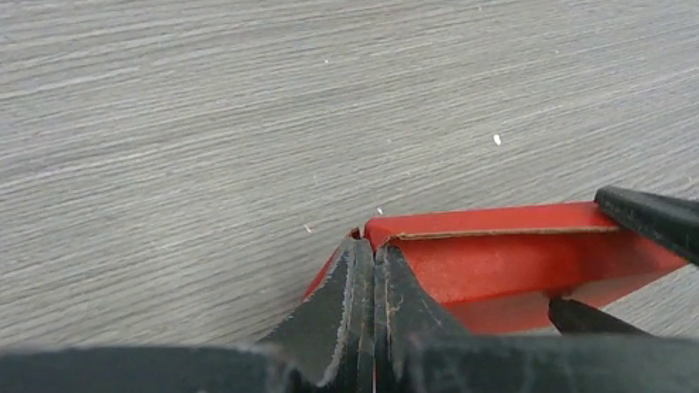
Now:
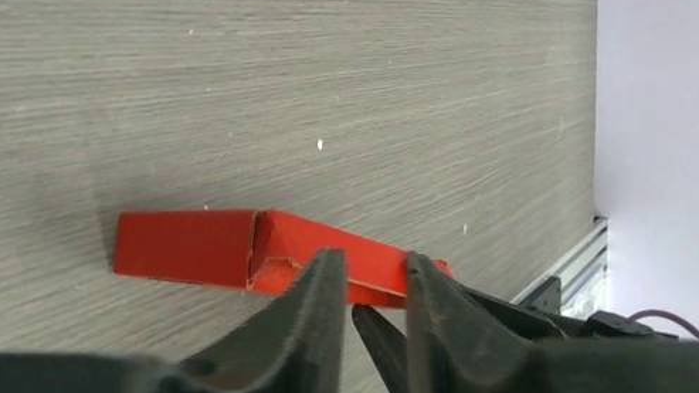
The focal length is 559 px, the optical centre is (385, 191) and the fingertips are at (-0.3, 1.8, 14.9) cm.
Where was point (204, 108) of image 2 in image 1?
[355, 121]
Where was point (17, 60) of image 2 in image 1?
[183, 106]
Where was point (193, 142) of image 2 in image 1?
[351, 151]
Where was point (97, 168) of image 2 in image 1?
[262, 182]
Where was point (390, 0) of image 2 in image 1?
out of view
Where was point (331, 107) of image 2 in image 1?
[498, 102]
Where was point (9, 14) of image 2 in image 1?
[175, 76]
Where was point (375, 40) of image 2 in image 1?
[529, 35]
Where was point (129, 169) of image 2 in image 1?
[294, 180]
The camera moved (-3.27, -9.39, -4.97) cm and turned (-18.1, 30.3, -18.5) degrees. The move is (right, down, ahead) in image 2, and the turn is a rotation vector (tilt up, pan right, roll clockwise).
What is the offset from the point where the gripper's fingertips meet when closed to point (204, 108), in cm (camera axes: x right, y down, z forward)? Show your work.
In image 1: (355, 121)
Lens distortion: small
With the camera's turn undone = (355, 121) rotated by (18.1, -30.3, 18.5) degrees = (66, -174)
Shift in y = -174 - 108 = -282 px
Pixels from centre = -174 - 191 = -365 px
Depth = (focal length * move down - pixels from centre * move ahead) / shift = (559 * (-9.39) - (-365) * (-4.97)) / (-282) = (-5249.01 - 1814.05) / (-282) = -7063.06 / (-282) = 25.0 cm
Right of the camera = (x - centre x) * depth / focal length = (204 - 385) * 25.0 / 559 = -8.1 cm
Down from the camera = (y - centre y) * depth / focal length = (108 - 191) * 25.0 / 559 = -3.7 cm
From the fingertips = (right, down, depth) - fingertips = (-8.1, -3.7, 25.0) - (-0.3, 1.8, 14.9) = (-7.8, -5.5, 10.1) cm
Between the fingers? no
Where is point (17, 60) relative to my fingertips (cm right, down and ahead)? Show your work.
In image 1: (183, 106)
Lens distortion: small
With the camera's turn undone = (183, 106) rotated by (18.1, -30.3, 18.5) degrees = (-253, -365)
Shift in y = -365 - 60 = -425 px
Pixels from centre = -365 - 191 = -556 px
Depth = (focal length * move down - pixels from centre * move ahead) / shift = (559 * (-9.39) - (-556) * (-4.97)) / (-425) = (-5249.01 - 2763.32) / (-425) = -8012.33 / (-425) = 18.9 cm
Right of the camera: about -12.7 cm
Down from the camera: about -4.5 cm
From the fingertips = (right, down, depth) - fingertips = (-12.7, -4.5, 18.9) - (-0.3, 1.8, 14.9) = (-12.4, -6.3, 4.0) cm
Between the fingers? no
